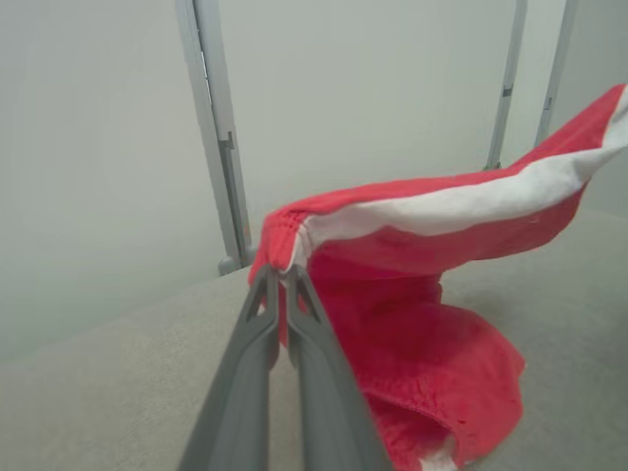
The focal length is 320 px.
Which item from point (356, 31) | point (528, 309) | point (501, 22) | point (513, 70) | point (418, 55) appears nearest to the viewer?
point (528, 309)

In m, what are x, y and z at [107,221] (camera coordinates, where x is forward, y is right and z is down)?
(0.537, -0.363, -0.025)

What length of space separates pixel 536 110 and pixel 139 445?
141.2cm

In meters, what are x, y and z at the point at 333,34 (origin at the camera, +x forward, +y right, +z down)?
(0.699, 0.041, -0.428)

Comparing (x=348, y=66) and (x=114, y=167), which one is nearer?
(x=114, y=167)

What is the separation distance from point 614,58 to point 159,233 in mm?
1276

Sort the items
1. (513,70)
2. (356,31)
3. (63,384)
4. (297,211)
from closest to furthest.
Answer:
(297,211) < (63,384) < (356,31) < (513,70)

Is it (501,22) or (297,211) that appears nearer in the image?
(297,211)

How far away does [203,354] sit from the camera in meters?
0.28

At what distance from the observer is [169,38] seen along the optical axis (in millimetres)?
518

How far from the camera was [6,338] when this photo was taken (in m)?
0.48

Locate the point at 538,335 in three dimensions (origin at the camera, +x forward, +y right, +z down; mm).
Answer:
(294, 201, 90)

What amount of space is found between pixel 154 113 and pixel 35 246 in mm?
296

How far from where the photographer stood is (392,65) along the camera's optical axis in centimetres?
81.9

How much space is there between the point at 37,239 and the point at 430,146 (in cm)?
99.5

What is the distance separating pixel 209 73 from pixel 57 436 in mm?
579

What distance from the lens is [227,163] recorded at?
0.65 meters

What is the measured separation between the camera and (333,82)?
0.73m

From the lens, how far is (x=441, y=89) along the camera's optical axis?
0.95 m

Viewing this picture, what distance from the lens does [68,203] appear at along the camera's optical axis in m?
0.49

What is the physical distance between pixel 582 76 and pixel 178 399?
1327 mm

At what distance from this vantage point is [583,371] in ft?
0.85

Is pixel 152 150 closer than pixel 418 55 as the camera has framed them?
Yes
